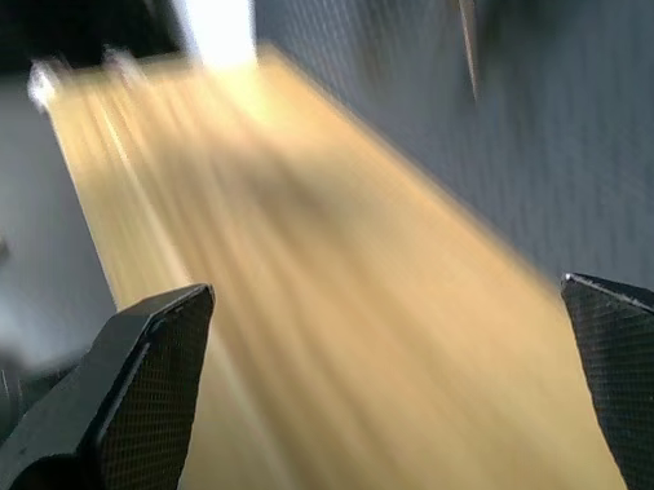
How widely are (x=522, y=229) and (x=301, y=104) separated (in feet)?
0.994

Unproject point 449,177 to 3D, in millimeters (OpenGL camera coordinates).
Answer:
(112, 62, -468)

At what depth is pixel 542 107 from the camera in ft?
1.145

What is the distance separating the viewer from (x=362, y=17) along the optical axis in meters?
0.505

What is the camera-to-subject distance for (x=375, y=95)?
1.748ft

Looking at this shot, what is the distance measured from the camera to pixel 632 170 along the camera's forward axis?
0.307 metres

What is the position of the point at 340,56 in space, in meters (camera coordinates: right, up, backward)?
(0.016, 0.208, -0.569)

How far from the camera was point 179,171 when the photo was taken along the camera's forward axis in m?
0.479

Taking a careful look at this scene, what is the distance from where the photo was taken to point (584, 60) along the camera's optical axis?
30.9 cm

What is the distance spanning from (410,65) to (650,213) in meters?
0.245

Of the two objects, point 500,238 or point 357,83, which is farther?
point 357,83

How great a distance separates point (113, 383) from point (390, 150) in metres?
0.479

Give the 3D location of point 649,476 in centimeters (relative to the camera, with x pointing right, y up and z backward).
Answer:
(4.8, -3.5, -7.3)

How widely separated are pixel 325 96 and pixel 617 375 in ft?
1.864

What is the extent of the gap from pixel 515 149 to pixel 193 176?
279mm

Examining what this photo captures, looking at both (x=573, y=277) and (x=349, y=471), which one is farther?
(x=349, y=471)

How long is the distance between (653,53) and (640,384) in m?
0.268

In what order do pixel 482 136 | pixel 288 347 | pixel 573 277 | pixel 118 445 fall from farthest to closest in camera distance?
pixel 482 136 > pixel 288 347 > pixel 573 277 > pixel 118 445

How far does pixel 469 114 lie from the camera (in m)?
0.416

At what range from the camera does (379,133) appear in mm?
551

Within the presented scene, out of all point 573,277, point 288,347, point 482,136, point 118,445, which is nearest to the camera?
point 118,445

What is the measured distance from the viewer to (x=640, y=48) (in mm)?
279

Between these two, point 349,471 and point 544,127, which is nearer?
point 349,471
